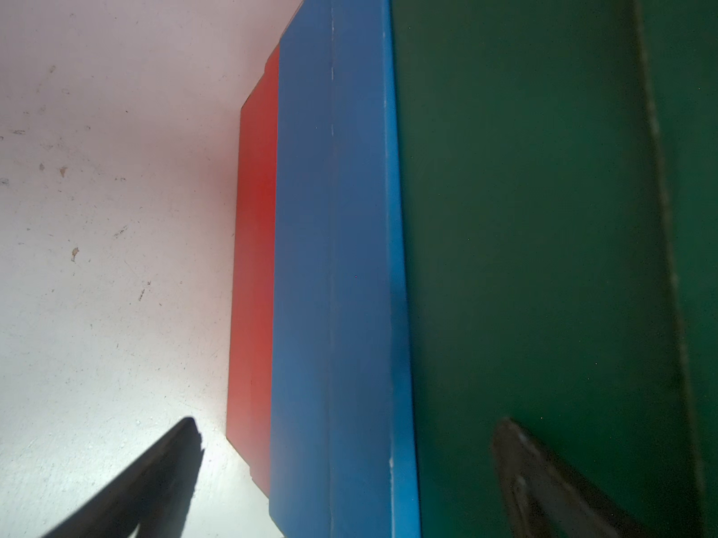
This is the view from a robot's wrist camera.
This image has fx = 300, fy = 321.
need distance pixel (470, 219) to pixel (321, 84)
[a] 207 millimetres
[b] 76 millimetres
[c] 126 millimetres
c
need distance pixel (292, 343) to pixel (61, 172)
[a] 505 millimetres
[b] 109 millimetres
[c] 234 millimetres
c
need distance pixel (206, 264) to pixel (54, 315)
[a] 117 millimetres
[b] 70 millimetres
a
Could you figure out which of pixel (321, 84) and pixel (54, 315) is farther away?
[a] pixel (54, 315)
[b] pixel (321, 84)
a
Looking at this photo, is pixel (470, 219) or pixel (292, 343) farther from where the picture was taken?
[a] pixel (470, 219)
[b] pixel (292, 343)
b
